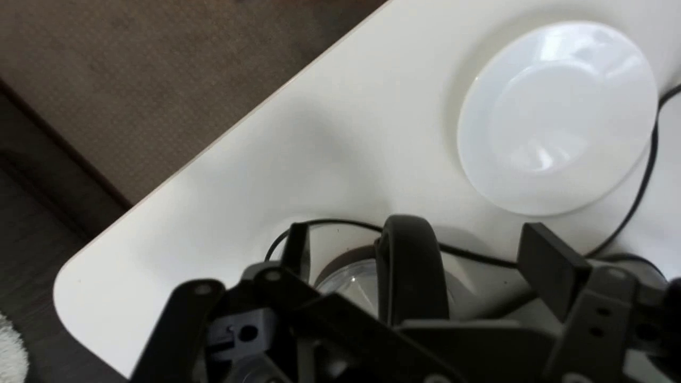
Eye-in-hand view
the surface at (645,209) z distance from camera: 38 cm.
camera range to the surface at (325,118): 35 cm.
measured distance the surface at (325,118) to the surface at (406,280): 17 cm.
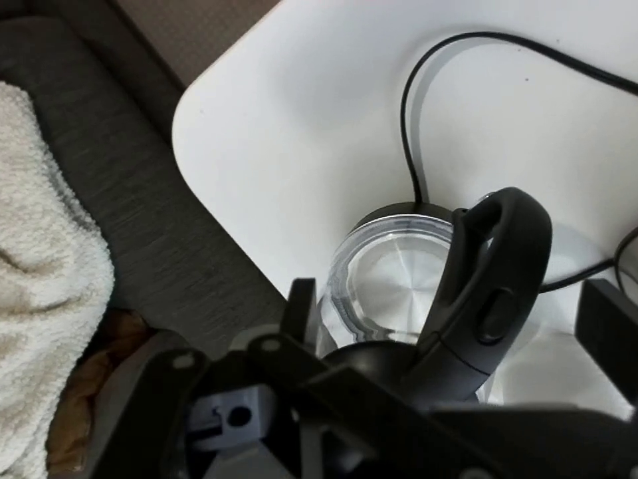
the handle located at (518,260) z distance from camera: 28 cm.
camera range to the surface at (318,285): 52 cm.
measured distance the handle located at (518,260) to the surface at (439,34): 20 cm.
